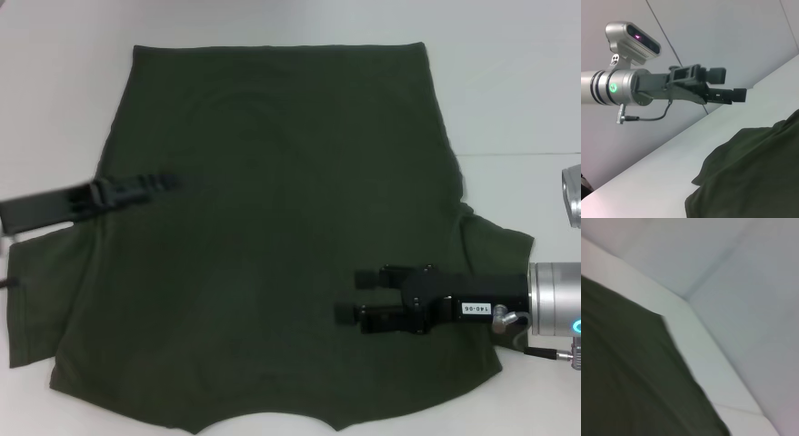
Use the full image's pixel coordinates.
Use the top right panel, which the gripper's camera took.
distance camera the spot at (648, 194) About 61.2 cm
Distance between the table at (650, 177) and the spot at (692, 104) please About 27.9 cm
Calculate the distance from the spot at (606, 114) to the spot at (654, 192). About 29.8 cm
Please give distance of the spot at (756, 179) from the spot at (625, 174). About 45.1 cm
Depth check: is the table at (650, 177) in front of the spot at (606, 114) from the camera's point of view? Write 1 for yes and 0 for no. 1
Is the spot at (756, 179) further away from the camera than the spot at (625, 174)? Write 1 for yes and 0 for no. 0
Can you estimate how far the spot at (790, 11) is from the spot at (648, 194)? About 71.9 cm
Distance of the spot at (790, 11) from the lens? About 89.6 cm
